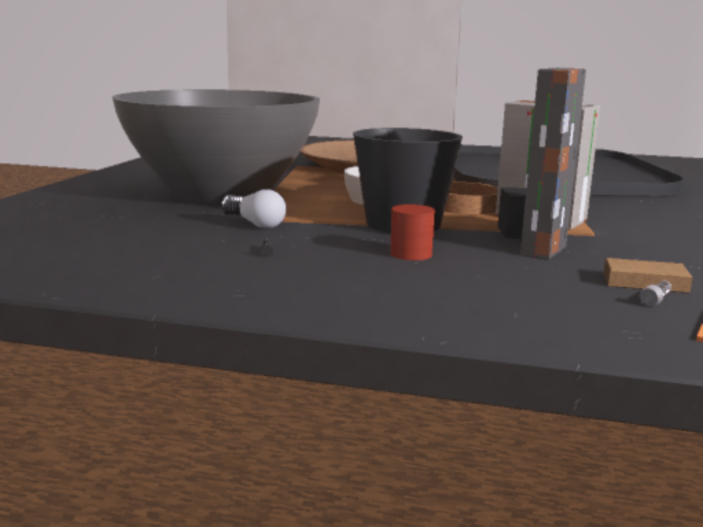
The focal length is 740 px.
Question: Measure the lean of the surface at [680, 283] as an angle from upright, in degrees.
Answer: 1°.

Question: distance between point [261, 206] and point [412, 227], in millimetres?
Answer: 134 millimeters.

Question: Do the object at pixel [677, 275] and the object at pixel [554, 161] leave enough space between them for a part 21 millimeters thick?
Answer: Yep.

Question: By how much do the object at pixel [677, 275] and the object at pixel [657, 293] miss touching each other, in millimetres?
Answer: 8 millimeters.

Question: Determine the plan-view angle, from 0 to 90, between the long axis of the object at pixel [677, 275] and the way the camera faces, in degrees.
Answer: 79°.

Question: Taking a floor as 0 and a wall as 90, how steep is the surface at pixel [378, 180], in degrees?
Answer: 80°.

